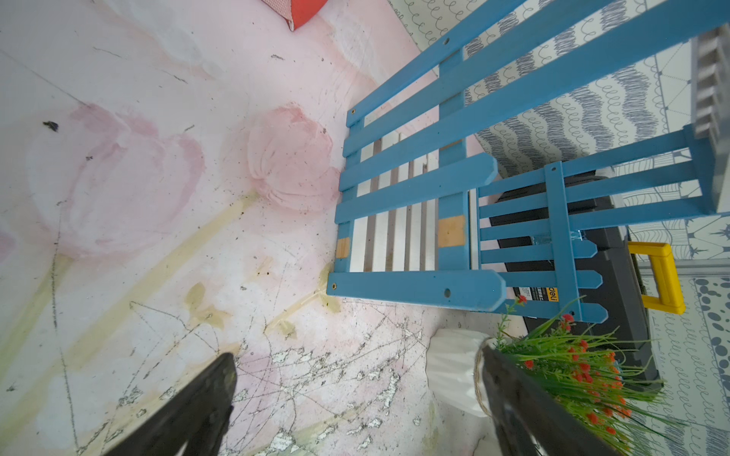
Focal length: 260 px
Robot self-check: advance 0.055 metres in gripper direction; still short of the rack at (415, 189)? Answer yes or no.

yes

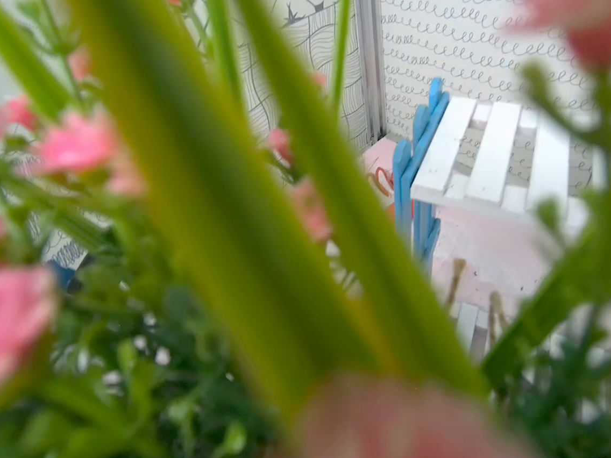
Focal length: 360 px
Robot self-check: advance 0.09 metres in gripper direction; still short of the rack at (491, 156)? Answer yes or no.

yes

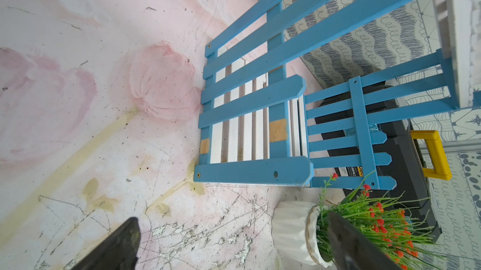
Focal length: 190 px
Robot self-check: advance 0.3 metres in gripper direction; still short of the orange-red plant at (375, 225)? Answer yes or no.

no

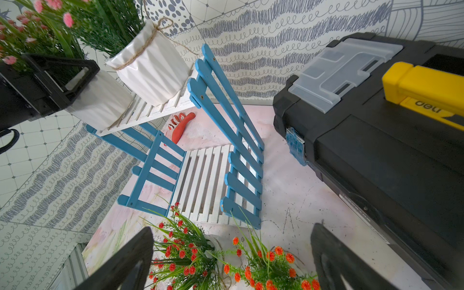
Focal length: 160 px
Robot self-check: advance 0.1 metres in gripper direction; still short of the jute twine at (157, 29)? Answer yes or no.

yes

